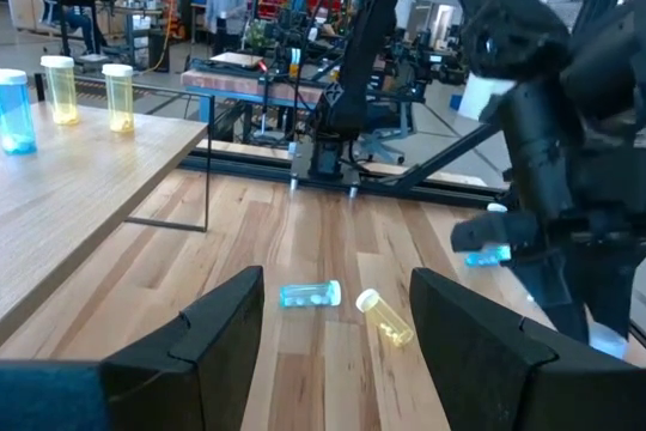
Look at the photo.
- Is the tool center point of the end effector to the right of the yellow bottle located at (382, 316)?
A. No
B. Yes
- A
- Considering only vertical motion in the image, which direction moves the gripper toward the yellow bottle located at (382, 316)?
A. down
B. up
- A
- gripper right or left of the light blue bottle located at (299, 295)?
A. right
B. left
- A
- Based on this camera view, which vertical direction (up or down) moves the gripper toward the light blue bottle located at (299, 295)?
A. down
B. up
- A
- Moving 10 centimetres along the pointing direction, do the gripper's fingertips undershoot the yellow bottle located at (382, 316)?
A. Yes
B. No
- A
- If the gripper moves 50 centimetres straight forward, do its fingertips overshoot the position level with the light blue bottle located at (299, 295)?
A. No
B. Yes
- B
